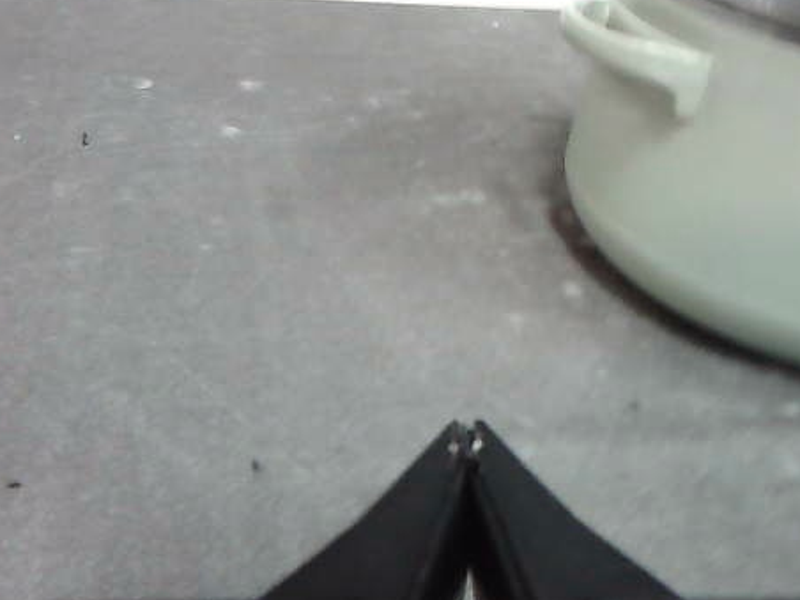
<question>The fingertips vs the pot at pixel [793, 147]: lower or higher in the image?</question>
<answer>lower</answer>
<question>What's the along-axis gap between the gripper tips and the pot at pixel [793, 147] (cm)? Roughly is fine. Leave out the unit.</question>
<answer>17</answer>
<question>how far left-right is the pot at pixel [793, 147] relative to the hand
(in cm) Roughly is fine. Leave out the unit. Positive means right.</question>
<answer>12</answer>
